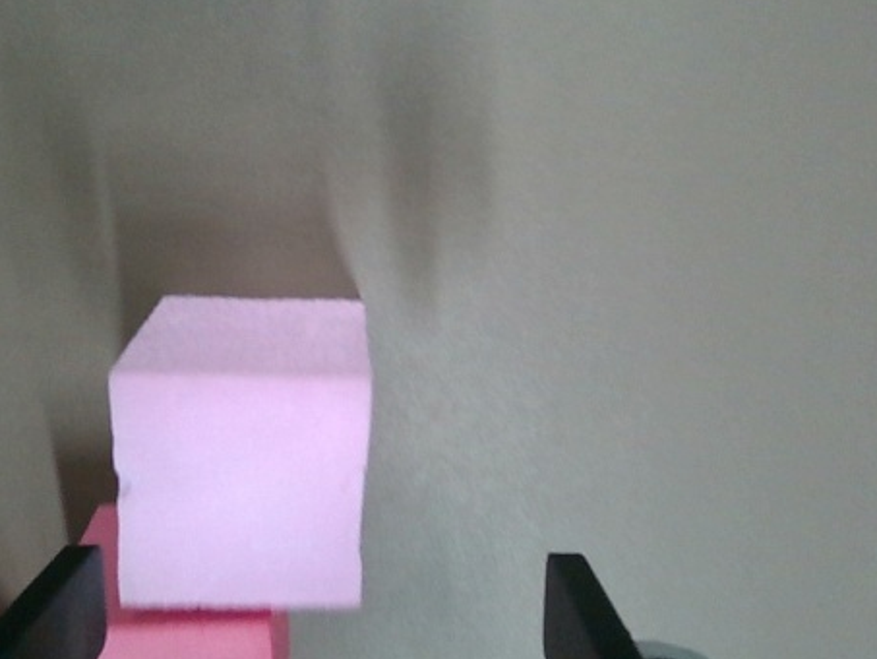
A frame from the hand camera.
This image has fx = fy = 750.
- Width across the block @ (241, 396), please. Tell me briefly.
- The span of the block @ (241, 396) from edge to edge is 54 millimeters.
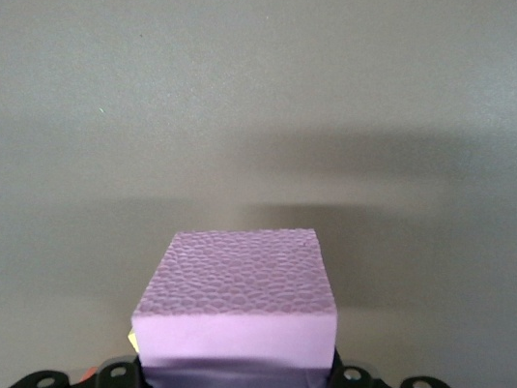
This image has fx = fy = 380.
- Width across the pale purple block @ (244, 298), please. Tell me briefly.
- The span of the pale purple block @ (244, 298) from edge to edge is 58 millimeters.
